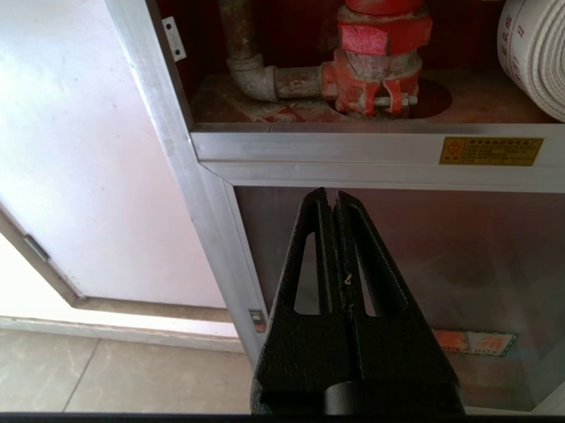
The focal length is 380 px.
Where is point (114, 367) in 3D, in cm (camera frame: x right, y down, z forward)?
(-54.1, 50.4, 124.8)

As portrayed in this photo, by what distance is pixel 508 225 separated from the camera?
1.408ft

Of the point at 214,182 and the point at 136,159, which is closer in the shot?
the point at 214,182

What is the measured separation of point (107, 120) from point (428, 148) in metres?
0.573

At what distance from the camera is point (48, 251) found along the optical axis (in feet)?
3.464

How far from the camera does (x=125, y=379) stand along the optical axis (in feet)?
3.989

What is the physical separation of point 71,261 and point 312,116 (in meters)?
0.927

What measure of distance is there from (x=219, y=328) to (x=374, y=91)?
95.3cm

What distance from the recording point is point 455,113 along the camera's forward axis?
0.384 m

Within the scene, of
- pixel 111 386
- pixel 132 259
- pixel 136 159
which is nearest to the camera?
pixel 136 159

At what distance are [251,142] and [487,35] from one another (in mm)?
292

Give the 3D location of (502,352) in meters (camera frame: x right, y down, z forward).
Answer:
(0.382, 0.244, 0.640)

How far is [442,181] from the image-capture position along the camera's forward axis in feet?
1.299

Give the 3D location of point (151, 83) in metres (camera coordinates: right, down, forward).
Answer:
(-0.126, -0.124, 0.373)

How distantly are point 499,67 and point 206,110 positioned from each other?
345 millimetres

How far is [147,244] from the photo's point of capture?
959 mm

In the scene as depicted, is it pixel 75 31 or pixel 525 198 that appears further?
pixel 75 31

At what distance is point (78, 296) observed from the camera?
121.6 cm

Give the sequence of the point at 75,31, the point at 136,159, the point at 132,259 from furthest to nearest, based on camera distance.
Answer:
the point at 132,259 > the point at 136,159 > the point at 75,31

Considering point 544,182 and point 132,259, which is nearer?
point 544,182

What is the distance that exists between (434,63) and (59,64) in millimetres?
576

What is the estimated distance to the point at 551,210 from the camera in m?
0.403

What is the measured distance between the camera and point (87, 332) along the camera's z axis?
1.310 metres
